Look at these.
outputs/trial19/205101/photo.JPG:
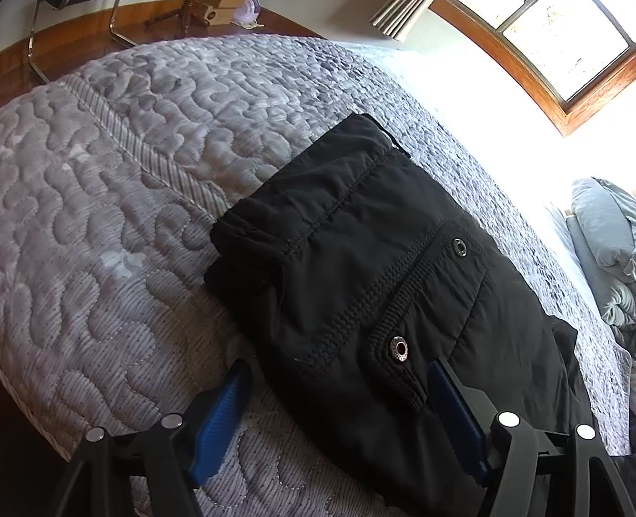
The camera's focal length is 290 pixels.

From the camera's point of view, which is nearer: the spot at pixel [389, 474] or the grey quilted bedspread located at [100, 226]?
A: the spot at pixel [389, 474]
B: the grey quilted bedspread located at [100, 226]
A
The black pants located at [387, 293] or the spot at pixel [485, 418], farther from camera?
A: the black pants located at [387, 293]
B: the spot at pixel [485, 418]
A
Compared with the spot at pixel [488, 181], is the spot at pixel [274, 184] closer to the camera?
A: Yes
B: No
A
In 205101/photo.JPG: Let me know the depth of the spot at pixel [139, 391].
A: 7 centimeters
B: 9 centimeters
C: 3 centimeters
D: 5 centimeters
B
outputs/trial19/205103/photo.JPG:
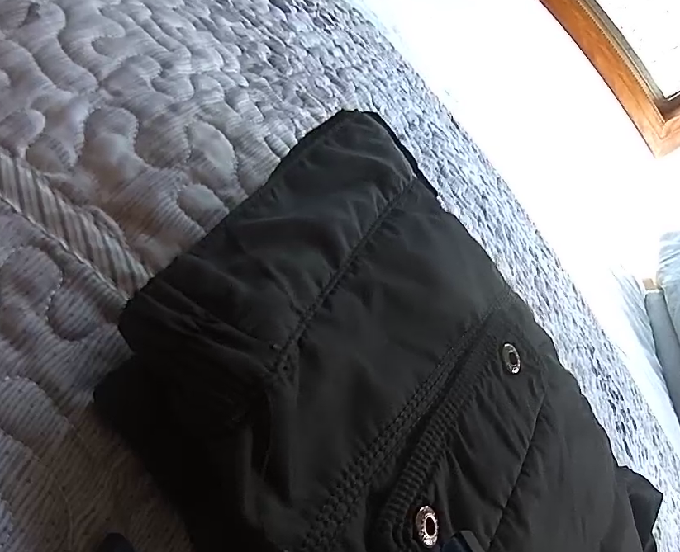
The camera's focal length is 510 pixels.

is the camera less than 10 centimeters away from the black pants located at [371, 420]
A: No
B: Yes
A
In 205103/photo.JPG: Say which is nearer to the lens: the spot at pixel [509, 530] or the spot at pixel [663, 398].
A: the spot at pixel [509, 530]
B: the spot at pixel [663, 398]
A
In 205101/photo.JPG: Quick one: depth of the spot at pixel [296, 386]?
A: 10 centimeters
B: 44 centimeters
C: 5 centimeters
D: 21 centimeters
A
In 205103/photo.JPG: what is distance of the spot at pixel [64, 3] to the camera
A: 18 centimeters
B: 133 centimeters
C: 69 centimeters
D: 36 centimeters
A
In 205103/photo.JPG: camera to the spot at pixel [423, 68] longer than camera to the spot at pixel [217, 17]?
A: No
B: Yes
B
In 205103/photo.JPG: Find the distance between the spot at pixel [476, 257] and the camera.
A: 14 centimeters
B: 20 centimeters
B
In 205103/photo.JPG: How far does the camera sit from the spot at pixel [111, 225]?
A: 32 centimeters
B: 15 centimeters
B
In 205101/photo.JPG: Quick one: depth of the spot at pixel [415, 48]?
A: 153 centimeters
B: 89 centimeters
A
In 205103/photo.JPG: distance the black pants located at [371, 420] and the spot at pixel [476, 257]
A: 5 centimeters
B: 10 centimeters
B
